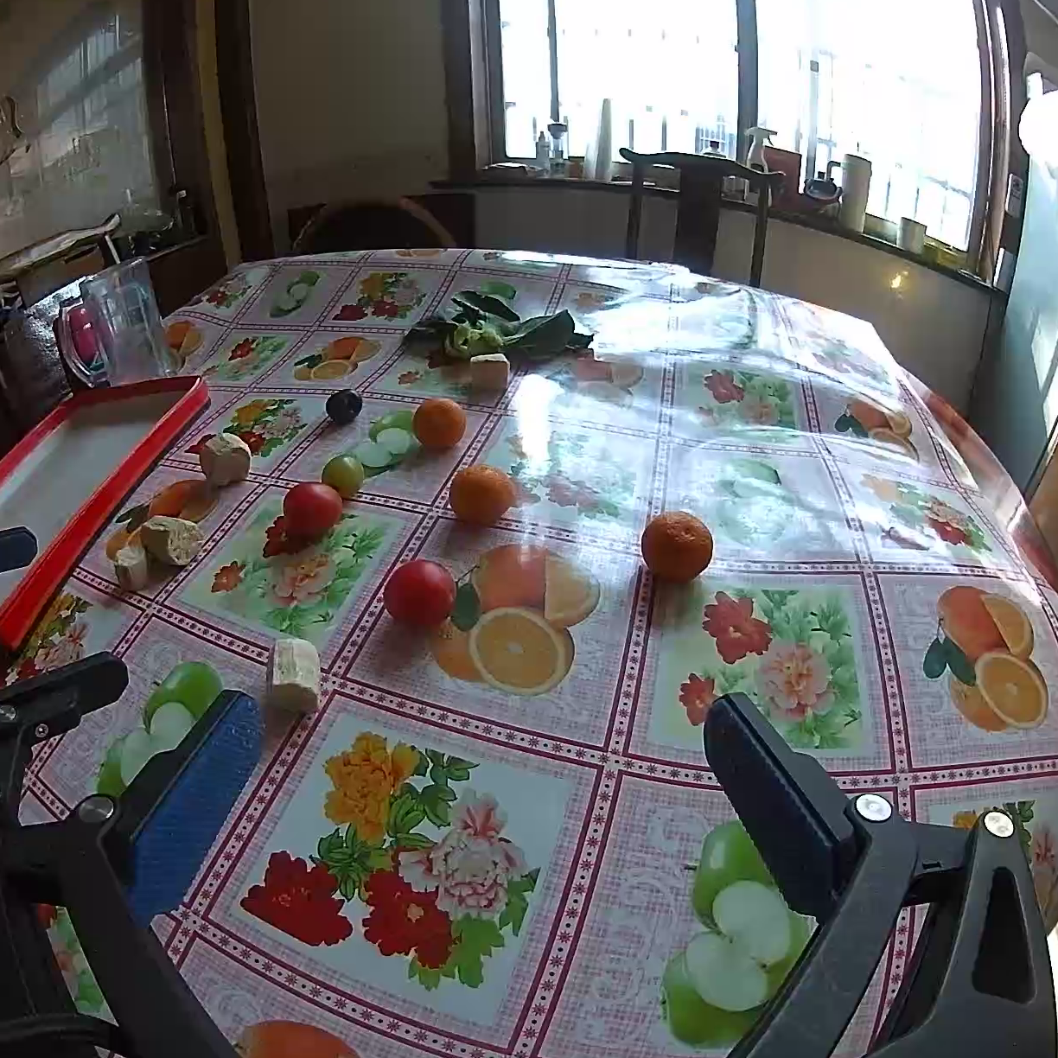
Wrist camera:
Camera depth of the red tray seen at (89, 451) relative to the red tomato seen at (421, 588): farther.
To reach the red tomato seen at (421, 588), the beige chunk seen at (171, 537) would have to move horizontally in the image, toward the right.
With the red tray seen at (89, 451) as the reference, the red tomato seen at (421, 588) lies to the right in the picture.
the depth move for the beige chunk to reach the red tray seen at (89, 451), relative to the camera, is farther
